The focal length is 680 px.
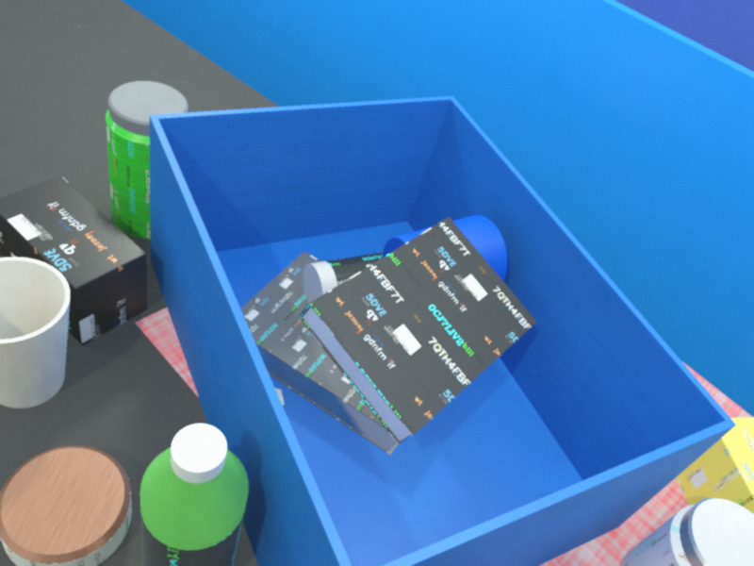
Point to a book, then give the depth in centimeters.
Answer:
(417, 326), 51.4 centimeters

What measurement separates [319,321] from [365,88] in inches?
32.43

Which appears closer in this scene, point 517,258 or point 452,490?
point 452,490

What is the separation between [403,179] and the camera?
741 millimetres

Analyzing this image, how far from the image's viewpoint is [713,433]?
1.506 feet

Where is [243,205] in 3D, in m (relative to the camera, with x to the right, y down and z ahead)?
(-0.131, -0.076, 0.663)

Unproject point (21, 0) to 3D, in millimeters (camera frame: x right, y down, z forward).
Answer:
(-490, -389, 934)

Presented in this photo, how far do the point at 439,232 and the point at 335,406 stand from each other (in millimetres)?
174

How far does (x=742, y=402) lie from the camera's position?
3.510 ft

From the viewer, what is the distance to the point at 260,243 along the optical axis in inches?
28.16

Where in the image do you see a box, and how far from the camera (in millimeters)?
(77, 254), 558 millimeters

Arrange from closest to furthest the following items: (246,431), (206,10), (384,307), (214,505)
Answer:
1. (214,505)
2. (246,431)
3. (384,307)
4. (206,10)

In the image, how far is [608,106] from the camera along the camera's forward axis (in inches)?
38.15

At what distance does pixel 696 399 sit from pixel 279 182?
412 mm

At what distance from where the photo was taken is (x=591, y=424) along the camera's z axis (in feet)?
1.93

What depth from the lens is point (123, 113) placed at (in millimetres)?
589

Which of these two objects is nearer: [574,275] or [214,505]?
[214,505]

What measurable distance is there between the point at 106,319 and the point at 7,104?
0.36m

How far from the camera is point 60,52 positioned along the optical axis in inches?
34.37
